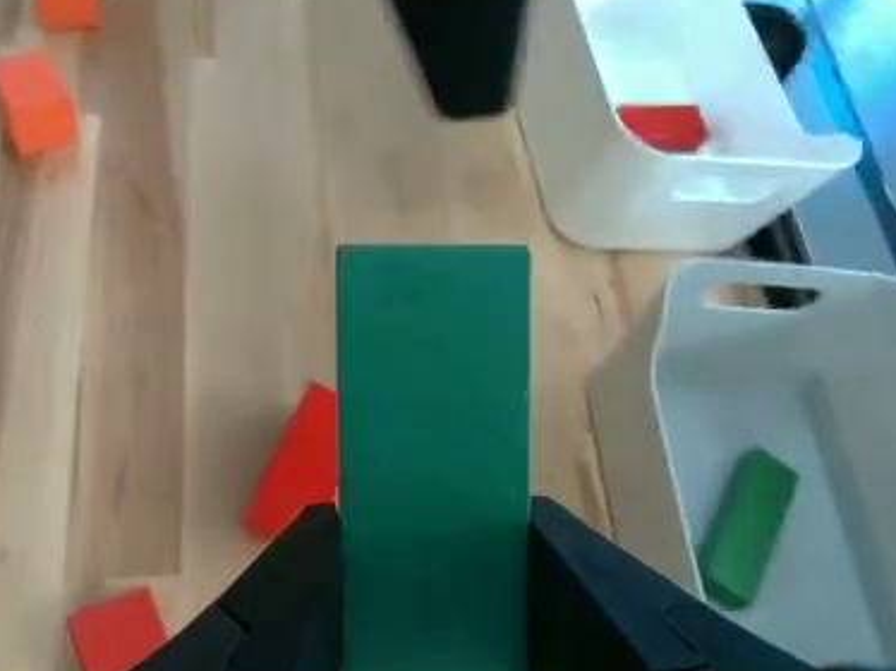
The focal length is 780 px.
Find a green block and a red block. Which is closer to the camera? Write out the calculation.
Green block: pixel (434, 307), depth ≈ 9.4 cm
Red block: pixel (113, 626), depth ≈ 27.6 cm
Comparison: 9.4 < 27.6
Closer to the camera: green block
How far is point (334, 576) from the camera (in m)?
0.084
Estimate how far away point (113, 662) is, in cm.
27.1
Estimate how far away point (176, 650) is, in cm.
6.6
